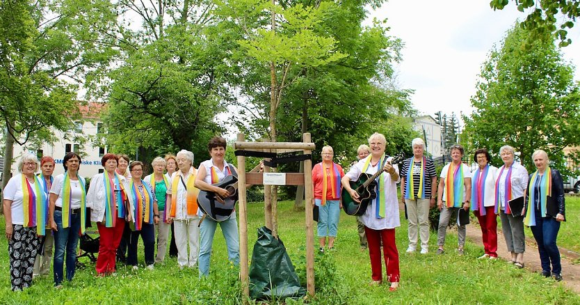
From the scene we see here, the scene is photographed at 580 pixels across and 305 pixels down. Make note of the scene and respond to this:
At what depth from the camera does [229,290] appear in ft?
15.2

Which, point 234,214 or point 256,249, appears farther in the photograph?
point 234,214

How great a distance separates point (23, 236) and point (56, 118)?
9.93m

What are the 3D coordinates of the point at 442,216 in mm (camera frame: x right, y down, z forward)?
(2732, 1139, 8289)

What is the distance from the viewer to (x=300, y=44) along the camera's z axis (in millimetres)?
10633

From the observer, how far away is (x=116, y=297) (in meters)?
5.09

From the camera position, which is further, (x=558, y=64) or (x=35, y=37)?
(x=35, y=37)

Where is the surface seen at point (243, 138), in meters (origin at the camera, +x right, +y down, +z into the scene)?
(-0.51, -0.15, 5.00)

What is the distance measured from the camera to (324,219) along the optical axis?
8.12 m

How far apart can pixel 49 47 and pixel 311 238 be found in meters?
20.4

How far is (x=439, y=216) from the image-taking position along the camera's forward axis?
28.3 ft

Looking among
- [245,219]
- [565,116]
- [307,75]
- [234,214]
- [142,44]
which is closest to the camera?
[245,219]

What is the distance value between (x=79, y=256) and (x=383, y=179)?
5.26m

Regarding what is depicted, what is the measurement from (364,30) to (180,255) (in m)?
10.6

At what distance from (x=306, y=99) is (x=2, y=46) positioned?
9.57 m

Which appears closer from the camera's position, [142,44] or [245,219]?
[245,219]

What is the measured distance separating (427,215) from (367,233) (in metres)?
2.58

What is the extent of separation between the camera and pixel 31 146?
28.6 meters

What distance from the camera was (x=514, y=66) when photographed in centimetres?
1379

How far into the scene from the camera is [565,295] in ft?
18.0

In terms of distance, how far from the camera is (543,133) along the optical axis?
1345 cm

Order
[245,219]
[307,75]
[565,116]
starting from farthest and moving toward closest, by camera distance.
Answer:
[307,75] > [565,116] > [245,219]

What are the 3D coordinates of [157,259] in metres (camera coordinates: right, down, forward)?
(-2.28, 1.84, 7.96)
